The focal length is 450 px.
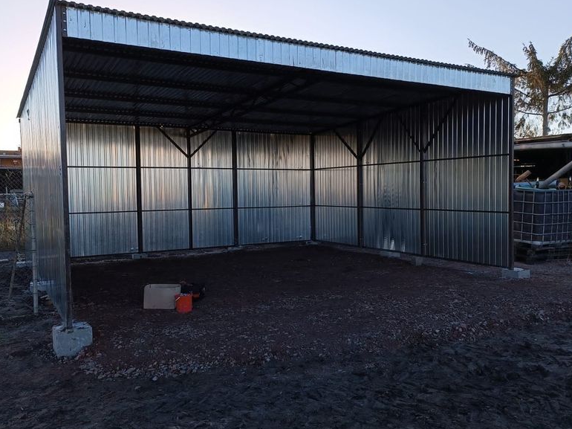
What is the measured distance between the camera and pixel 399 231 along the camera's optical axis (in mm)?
14299

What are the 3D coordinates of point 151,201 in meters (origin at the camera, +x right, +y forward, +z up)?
(-4.55, 15.10, 0.43)

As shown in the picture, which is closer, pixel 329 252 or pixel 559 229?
pixel 559 229

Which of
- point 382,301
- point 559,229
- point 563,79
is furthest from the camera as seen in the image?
point 563,79

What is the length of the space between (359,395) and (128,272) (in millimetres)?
9060

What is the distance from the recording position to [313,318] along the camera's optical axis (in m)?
7.70

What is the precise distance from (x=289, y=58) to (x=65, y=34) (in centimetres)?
380

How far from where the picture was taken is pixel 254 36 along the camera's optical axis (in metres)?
7.74

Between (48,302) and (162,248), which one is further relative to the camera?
(162,248)

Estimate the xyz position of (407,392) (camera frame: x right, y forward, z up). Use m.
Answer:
(1.33, 5.03, -1.95)

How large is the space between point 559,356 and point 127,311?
22.4 ft

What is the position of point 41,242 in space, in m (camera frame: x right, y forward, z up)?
(-5.06, 9.18, -0.57)

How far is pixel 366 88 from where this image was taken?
11.3m

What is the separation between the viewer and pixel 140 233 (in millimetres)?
14905

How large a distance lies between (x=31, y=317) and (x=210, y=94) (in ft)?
21.5

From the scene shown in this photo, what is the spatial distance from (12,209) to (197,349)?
15559 millimetres

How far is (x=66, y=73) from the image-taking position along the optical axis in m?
9.31

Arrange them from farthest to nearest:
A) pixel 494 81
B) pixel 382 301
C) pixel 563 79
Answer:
1. pixel 563 79
2. pixel 494 81
3. pixel 382 301

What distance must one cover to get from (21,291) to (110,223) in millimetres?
4857

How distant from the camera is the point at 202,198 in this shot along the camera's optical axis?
16059 millimetres

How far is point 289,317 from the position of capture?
7.74 m

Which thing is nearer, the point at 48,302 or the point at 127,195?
the point at 48,302

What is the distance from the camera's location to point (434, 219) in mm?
13055
